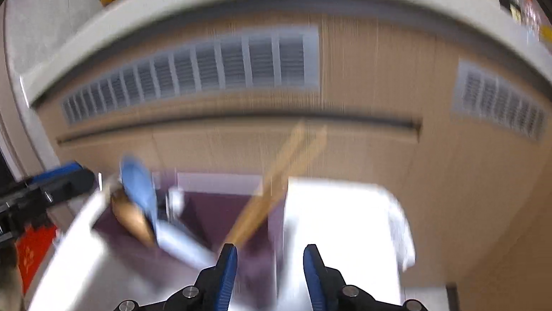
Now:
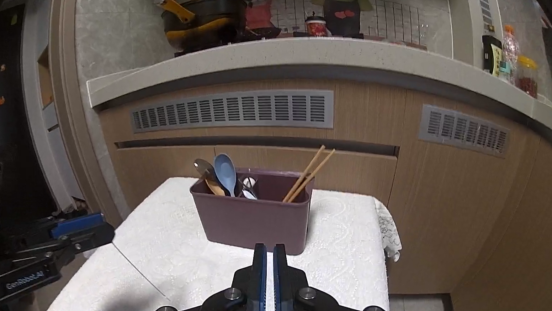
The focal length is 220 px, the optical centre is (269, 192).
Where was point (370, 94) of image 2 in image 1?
[380, 35]
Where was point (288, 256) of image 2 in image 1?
out of view
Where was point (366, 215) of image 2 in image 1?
[375, 227]
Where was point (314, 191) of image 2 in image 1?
[293, 184]
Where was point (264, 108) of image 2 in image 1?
[207, 67]
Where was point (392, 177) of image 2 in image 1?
[409, 163]
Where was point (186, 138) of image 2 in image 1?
[119, 124]
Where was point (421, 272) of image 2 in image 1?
[428, 267]
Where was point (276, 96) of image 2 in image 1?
[225, 45]
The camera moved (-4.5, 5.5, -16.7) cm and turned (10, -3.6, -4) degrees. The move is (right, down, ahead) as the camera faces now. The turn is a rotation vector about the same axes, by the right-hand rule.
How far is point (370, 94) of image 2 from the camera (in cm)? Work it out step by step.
In image 1: (380, 35)
Lens distortion: too large to triangulate
Depth: about 37.0 cm
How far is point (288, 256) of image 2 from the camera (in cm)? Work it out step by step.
In image 1: out of view, so can't triangulate
Depth: about 34.8 cm
